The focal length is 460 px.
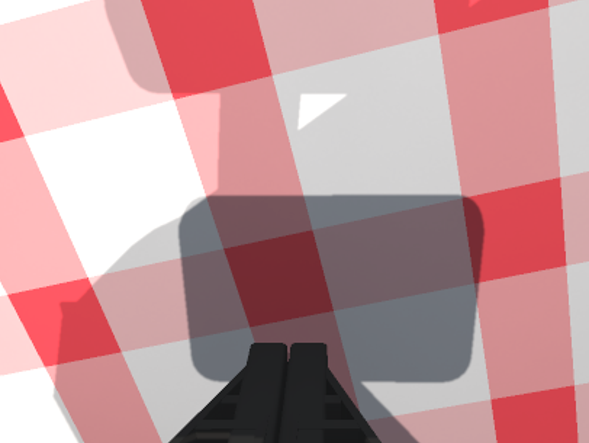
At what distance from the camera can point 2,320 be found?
0.400ft

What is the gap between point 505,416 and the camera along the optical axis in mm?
116

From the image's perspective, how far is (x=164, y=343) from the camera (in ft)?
0.392

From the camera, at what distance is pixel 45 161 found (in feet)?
0.353

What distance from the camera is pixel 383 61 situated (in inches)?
3.67

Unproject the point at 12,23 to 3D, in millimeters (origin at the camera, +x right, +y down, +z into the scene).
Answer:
(-56, -39, 99)

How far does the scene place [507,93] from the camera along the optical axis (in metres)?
0.092

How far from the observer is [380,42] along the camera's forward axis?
0.092m

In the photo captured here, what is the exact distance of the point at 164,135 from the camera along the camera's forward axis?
0.103 m

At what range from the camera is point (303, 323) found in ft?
0.373

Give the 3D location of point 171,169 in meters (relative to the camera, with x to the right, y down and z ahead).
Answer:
(-0.027, -0.011, 0.105)

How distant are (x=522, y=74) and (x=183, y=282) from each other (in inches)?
3.47

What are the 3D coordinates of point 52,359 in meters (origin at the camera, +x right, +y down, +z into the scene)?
(-0.062, 0.036, 0.124)
